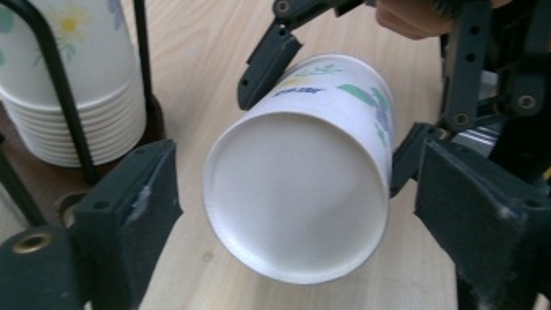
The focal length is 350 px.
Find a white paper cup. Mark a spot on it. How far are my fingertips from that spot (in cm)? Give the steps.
Where the fingertips would meet: at (296, 158), depth ~ 11.2 cm
White paper cup: at (298, 164), depth ~ 9.6 cm
Forward = object depth - fingertip depth = 9.6 - 11.2 = -1.6 cm
Right of the fingertips ~ -0.1 cm
Down from the fingertips ~ 0.1 cm
Straight-line distance = sqrt(forward**2 + right**2 + down**2) = sqrt((-1.6)**2 + (-0.1)**2 + 0.1**2) = 1.6 cm
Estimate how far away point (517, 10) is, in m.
0.13
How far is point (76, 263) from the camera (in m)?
0.06
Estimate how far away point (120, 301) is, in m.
0.07
